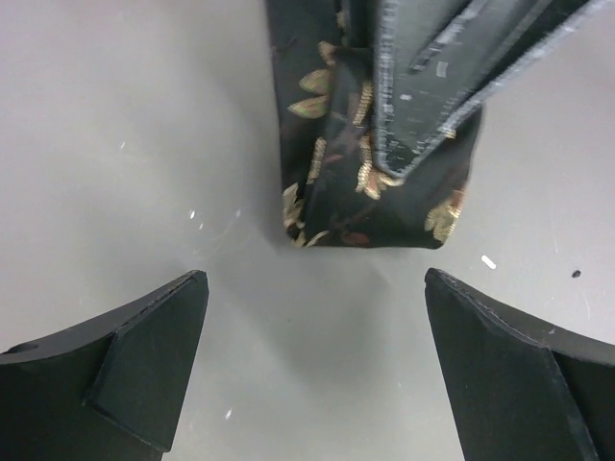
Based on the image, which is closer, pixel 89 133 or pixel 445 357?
pixel 445 357

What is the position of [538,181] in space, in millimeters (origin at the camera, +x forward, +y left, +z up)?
(186, -113, 25)

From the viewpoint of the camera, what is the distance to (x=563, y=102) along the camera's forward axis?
189 millimetres

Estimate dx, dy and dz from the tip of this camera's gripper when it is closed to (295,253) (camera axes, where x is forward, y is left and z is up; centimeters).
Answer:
(2.8, 0.9, 0.9)

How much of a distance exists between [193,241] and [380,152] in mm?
97

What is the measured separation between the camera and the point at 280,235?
0.581ft

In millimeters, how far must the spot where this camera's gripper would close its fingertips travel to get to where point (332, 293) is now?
31

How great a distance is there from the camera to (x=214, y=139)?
6.98 inches

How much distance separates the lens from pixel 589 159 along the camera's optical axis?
18.8 centimetres

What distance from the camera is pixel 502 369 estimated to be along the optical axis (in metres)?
0.09

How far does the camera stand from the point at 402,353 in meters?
0.18

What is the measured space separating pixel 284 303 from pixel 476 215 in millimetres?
102

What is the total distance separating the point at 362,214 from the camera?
14.2 centimetres

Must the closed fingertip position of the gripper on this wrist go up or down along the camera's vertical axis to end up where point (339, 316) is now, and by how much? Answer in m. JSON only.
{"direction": "down", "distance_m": 0.021}

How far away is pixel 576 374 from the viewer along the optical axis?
0.205 ft

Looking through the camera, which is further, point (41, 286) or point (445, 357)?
point (41, 286)

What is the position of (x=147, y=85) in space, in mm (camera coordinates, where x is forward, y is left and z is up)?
(176, 78, 69)

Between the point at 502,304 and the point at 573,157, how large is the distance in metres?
0.13

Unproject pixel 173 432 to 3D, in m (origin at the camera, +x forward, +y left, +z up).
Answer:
(0.117, 0.044, -0.063)

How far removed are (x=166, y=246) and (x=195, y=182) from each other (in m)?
0.03

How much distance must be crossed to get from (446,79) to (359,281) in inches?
3.87

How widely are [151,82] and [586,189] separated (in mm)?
221

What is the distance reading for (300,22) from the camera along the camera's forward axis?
0.17 meters

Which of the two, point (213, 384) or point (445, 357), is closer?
point (445, 357)

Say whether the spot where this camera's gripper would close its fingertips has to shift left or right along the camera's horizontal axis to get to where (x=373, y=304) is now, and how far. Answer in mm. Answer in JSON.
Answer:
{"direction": "right", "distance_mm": 28}
